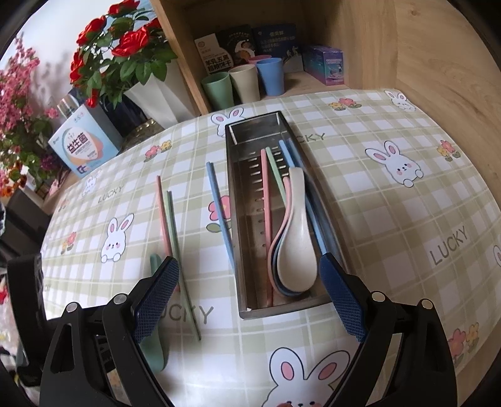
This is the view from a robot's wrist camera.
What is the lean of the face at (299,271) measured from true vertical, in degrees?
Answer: About 81 deg.
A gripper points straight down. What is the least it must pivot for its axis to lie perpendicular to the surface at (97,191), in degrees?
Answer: About 0 deg.
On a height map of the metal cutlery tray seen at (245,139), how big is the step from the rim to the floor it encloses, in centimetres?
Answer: About 4 centimetres.
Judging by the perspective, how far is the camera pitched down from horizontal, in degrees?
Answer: About 51 deg.
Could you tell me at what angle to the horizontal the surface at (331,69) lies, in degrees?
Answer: About 90 deg.
